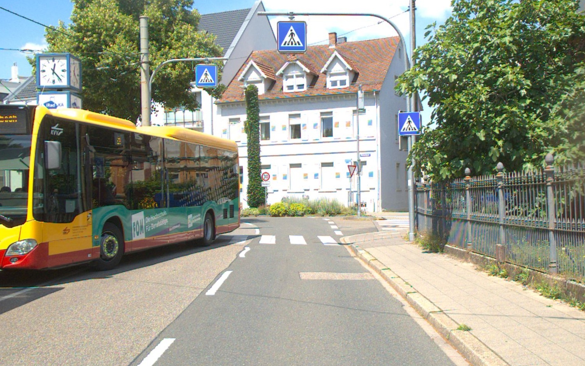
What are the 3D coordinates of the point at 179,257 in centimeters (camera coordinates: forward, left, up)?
(1589, 266, -167)

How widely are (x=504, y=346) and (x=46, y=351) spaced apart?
171 inches

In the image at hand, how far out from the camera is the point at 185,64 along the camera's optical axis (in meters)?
29.5

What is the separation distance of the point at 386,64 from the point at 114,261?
130 ft

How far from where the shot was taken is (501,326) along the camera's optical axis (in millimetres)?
6895

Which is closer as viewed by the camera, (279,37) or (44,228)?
(44,228)

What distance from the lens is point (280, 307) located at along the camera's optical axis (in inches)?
347

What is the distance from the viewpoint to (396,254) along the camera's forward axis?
15120mm

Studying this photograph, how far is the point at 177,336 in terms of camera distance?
700 cm

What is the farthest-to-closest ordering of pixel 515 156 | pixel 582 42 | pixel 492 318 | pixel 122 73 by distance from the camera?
pixel 122 73
pixel 582 42
pixel 515 156
pixel 492 318

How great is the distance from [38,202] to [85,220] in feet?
4.08

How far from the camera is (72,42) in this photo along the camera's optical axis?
91.8 feet

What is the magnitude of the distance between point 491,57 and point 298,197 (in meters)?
31.8

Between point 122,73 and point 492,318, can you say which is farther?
point 122,73

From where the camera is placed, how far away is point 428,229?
15994mm

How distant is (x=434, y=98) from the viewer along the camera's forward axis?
48.0 ft

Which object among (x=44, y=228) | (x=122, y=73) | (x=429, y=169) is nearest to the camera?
(x=44, y=228)

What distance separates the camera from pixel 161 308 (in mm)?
8800

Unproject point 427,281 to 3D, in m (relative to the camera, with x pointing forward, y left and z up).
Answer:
(10.54, -2.15, -1.49)

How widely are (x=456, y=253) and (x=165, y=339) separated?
8.13m

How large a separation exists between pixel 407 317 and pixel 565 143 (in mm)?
6235

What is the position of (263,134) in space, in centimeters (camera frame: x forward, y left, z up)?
(5249, 230, 361)

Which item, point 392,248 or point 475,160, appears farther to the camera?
point 392,248
